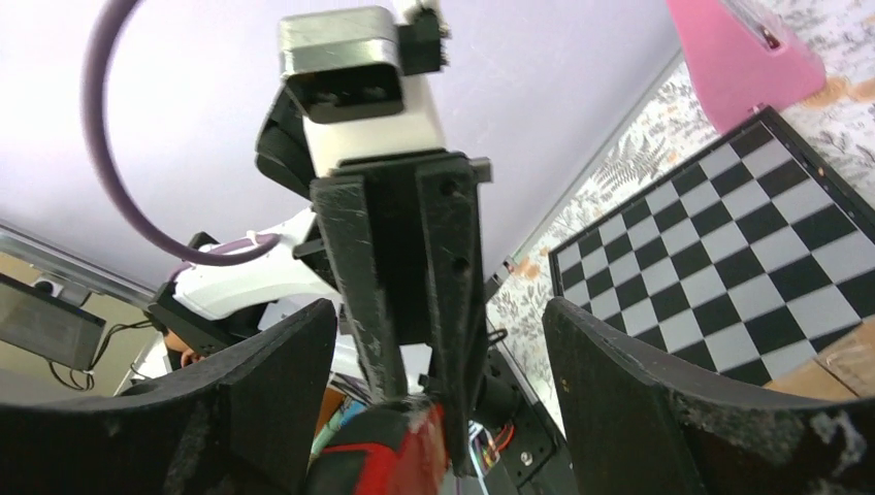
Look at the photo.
To line the gripper up with the folded chessboard near (743, 258), it needs to move 28.8 centimeters right.
Ignoring sideways offset, the folded chessboard near (743, 258) is ahead of the fingertips along the gripper's pointing direction by 18.5 centimeters.
